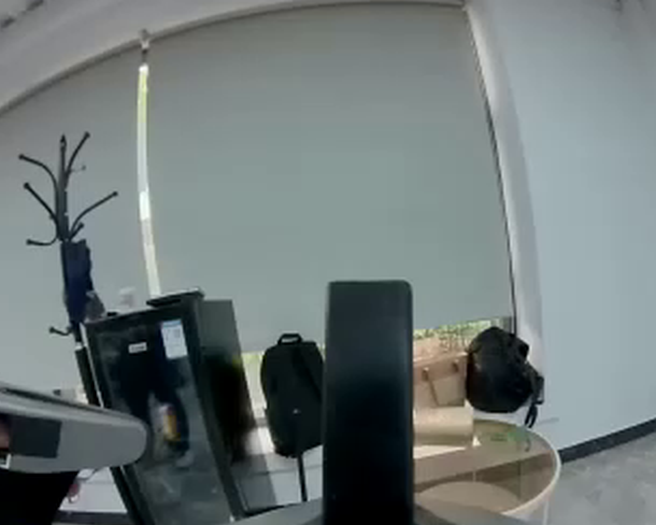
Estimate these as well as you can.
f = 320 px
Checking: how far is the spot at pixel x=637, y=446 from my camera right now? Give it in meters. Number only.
1.13

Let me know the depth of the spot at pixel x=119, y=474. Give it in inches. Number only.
39

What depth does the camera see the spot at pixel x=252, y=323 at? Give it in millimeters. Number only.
1609

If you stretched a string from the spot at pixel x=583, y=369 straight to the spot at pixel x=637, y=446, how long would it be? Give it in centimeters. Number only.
68

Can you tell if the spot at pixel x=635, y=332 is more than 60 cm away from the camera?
yes

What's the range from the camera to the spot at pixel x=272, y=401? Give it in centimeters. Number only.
134

